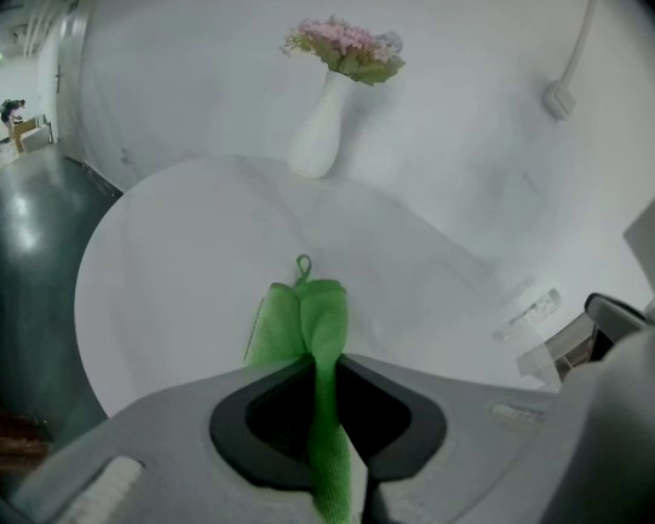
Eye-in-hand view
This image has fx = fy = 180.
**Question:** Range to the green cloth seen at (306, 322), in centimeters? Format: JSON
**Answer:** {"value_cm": 10.8}

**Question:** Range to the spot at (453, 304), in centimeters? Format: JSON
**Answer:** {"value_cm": 25.7}

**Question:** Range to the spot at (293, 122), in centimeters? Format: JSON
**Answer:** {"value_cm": 46.5}

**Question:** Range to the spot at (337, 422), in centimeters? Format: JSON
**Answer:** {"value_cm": 8.8}

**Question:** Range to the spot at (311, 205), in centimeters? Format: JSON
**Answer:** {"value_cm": 27.2}

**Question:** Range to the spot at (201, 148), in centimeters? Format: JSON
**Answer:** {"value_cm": 56.9}

